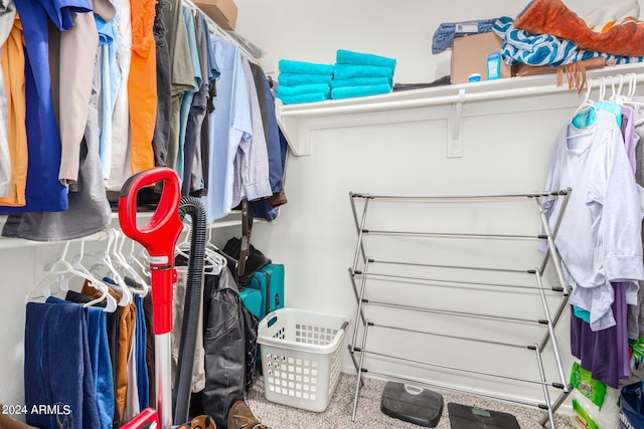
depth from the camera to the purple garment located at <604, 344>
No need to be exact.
Approx. 1.4 m.

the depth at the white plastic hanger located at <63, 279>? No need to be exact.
Approx. 1.2 m.

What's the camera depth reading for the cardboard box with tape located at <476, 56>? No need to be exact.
Approx. 1.7 m.

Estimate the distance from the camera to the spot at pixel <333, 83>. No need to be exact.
Approx. 1.9 m.

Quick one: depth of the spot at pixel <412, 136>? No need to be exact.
Approx. 1.9 m.

